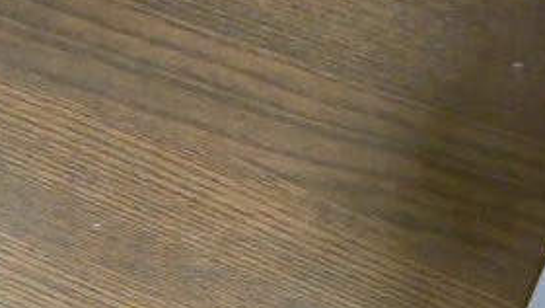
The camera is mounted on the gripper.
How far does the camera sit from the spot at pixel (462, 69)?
21.0 centimetres
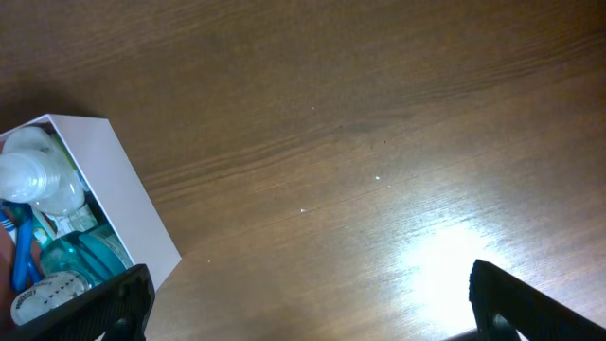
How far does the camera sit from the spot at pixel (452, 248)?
40.0 centimetres
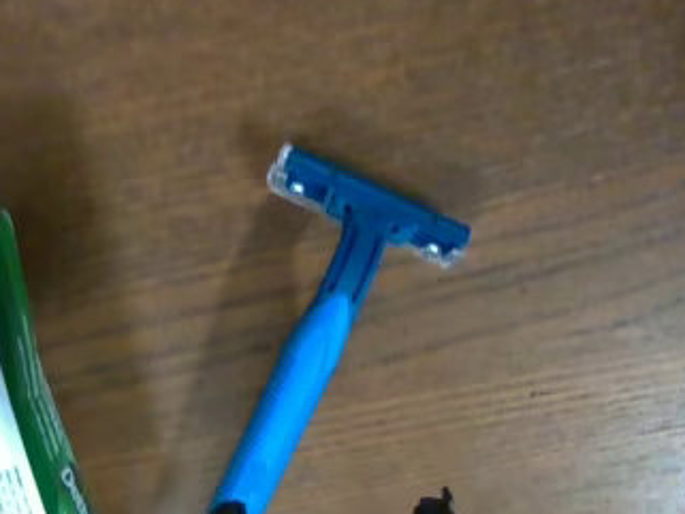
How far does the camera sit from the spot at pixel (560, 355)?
15.9 centimetres
